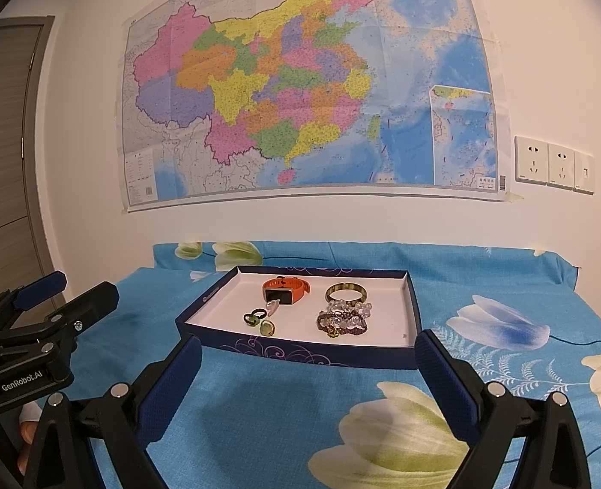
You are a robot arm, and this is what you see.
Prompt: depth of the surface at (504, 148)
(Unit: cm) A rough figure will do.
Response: Depth: 36 cm.

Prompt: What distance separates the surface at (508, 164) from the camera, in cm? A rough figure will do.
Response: 36 cm, roughly.

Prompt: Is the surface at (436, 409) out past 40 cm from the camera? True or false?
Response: False

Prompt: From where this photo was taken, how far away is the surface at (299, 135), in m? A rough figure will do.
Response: Estimated at 0.47 m.

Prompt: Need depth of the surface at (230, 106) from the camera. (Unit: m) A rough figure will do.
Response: About 0.48 m from the camera.

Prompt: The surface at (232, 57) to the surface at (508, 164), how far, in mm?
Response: It's about 592 mm.

